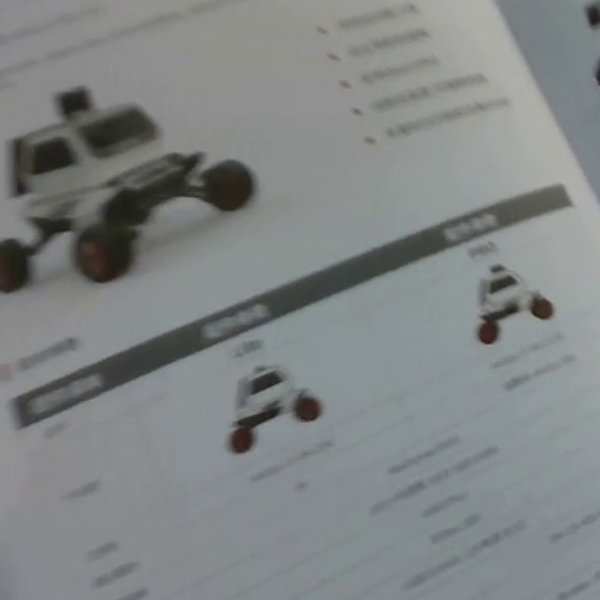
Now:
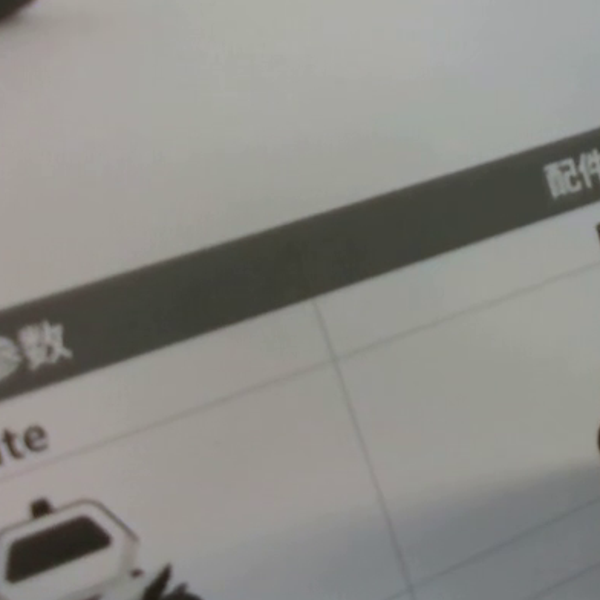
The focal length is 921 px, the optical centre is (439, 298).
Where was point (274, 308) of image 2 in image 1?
[351, 293]
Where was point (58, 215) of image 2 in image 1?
[273, 267]
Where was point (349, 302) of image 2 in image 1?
[379, 289]
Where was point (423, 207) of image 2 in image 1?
[403, 252]
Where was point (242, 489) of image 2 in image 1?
[347, 358]
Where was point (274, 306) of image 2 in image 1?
[351, 292]
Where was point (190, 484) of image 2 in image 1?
[328, 357]
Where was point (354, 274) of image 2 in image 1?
[379, 279]
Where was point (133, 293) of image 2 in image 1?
[301, 291]
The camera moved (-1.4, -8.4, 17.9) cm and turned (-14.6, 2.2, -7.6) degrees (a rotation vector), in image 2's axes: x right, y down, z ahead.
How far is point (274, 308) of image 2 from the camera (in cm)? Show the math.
Match in image 1: (351, 293)
Lens distortion: small
With the camera's turn undone = (351, 293) rotated by (14.6, -2.2, 7.6) degrees = (329, 38)
Parallax in y = 38 − 308 = -270 px
Pixels from centre = 38 − 298 = -260 px
Depth = (focal length × move down − pixels from centre × move ahead) / parallax = (921 × (-8.4) − (-260) × 17.9) / (-270) = (-7736.4 − (-4654)) / (-270) = -3082.4 / (-270) = 11.4 cm
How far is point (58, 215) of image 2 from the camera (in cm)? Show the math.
Match in image 1: (273, 267)
Lens distortion: small
With the camera's turn undone = (273, 267) rotated by (14.6, -2.2, 7.6) degrees = (250, -2)
Parallax in y = -2 − 215 = -217 px
Pixels from centre = -2 − 298 = -300 px
Depth = (focal length × move down − pixels from centre × move ahead) / parallax = (921 × (-8.4) − (-300) × 17.9) / (-217) = (-7736.4 − (-5370)) / (-217) = -2366.4 / (-217) = 10.9 cm
